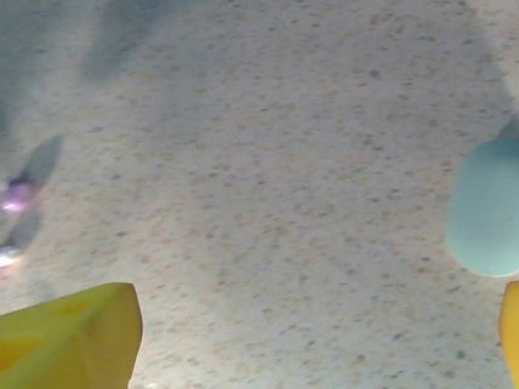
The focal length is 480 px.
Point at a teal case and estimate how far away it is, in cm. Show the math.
Pixel: (502, 205)
Endpoints: (485, 276), (515, 138)
Apparent span = √((515 - 485)² + (276 - 138)²) = 141 px
Real span ≈ 6.4 cm
Distance = focal length × real span / apparent span = 480 × 6.4 / 141 = 21.8 cm
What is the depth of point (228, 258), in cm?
26.4
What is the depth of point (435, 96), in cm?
24.6
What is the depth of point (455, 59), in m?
0.247
